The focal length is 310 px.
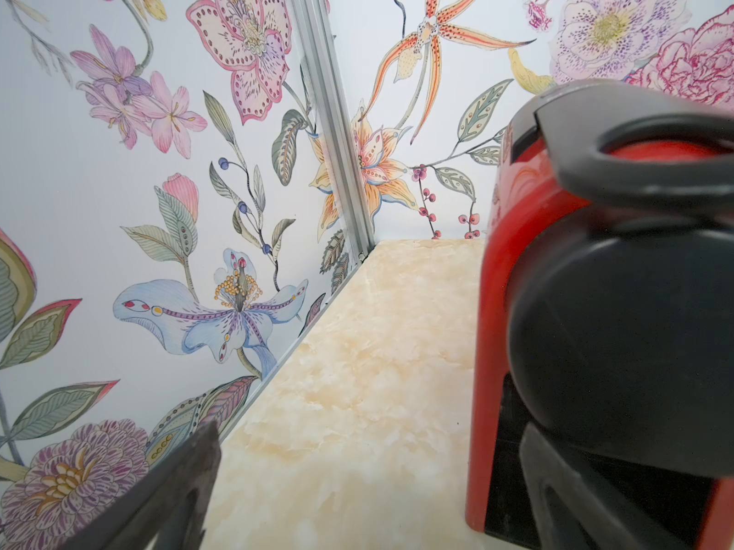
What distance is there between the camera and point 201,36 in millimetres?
309

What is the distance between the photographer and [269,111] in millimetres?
390

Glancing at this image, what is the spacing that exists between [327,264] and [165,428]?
29.0 cm

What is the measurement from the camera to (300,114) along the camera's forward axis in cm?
44.0

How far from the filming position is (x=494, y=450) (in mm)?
138

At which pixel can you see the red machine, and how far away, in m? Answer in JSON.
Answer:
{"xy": [531, 285], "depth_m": 0.074}

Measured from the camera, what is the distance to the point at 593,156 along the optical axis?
6.3 cm

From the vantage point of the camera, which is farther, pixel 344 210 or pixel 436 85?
pixel 344 210

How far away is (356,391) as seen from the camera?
28.4 cm

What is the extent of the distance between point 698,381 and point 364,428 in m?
0.221

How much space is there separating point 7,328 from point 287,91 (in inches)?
14.20

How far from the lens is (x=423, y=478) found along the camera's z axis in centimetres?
21.0

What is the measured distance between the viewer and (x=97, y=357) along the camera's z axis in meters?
0.251

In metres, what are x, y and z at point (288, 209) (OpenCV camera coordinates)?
(-0.109, -0.085, 0.429)

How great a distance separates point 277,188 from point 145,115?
0.161 meters

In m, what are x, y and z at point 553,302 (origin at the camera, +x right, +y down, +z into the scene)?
(0.044, 0.006, 0.072)

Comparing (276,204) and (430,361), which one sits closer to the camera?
(430,361)
